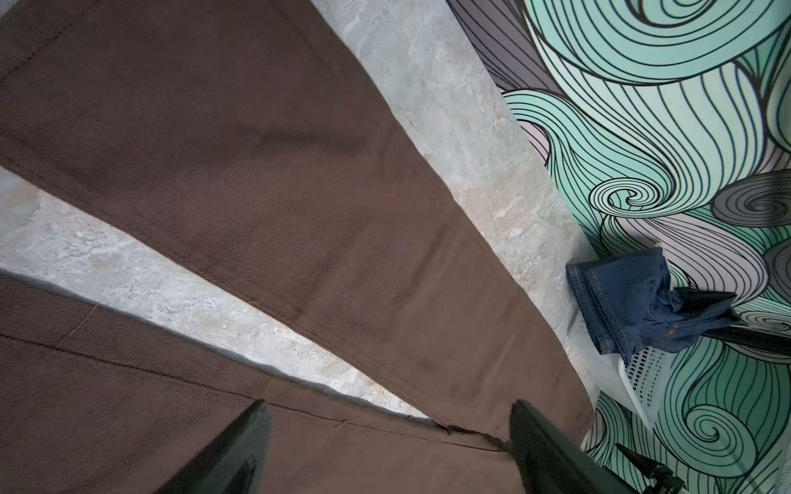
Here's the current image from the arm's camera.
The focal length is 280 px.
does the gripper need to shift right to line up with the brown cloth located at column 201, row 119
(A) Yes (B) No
(B) No
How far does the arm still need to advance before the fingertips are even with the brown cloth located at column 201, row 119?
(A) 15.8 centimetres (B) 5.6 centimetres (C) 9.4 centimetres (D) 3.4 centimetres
(A) 15.8 centimetres
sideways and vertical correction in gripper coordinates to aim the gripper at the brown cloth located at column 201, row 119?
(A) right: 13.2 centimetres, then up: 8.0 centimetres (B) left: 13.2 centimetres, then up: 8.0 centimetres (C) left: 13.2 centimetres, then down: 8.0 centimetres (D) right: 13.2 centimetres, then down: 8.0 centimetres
(B) left: 13.2 centimetres, then up: 8.0 centimetres
